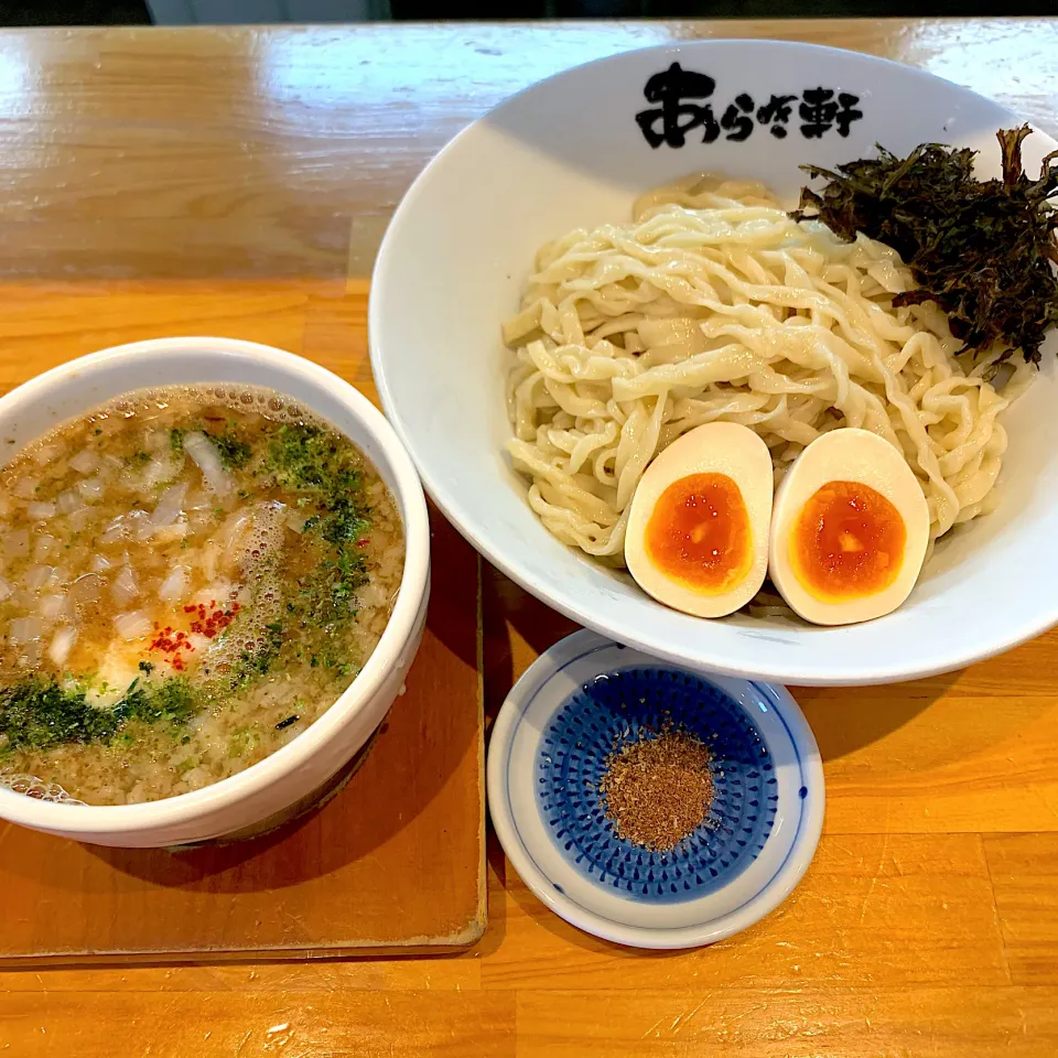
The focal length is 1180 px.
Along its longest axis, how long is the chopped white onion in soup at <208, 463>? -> 20 millimeters
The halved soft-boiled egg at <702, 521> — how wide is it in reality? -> 41 millimeters
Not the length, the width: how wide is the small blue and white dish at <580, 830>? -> 97 millimeters
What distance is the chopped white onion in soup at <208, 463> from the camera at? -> 326 millimeters
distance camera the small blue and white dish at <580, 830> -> 337 millimeters
